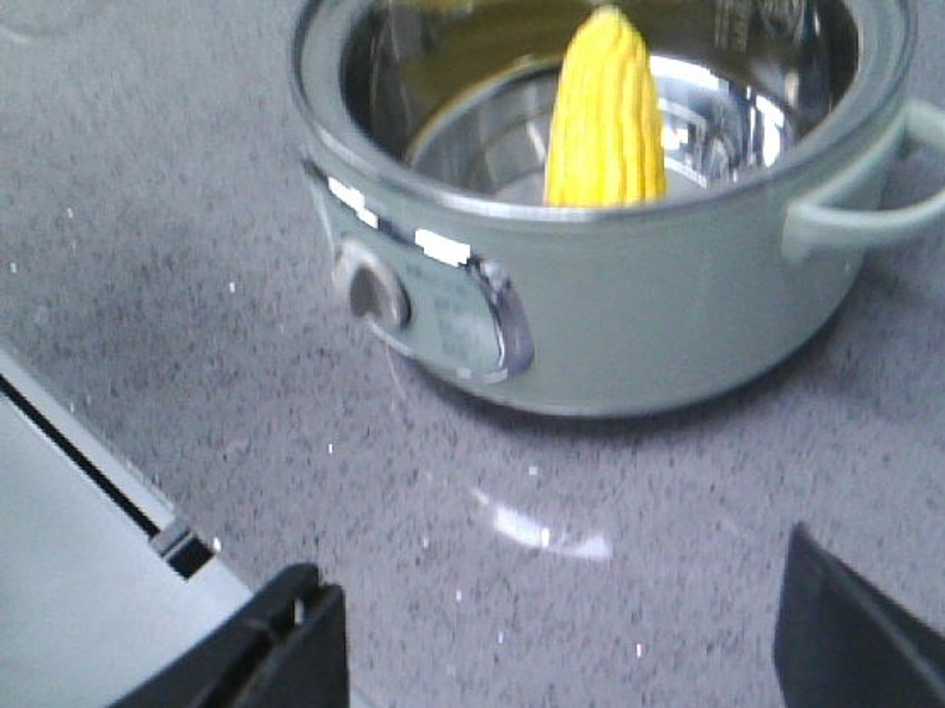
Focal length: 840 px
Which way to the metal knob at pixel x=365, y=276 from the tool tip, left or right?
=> left
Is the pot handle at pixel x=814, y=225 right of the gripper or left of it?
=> right
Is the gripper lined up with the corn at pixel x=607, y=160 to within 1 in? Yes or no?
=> no
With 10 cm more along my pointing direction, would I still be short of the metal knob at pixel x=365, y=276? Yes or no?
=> yes
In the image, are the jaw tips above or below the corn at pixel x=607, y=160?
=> below
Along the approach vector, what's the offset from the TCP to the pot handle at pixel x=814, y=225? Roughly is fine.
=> 18 cm
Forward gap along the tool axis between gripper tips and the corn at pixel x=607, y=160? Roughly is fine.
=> 25 cm
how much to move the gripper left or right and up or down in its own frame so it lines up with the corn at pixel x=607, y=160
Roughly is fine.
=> 2 cm right; 4 cm up
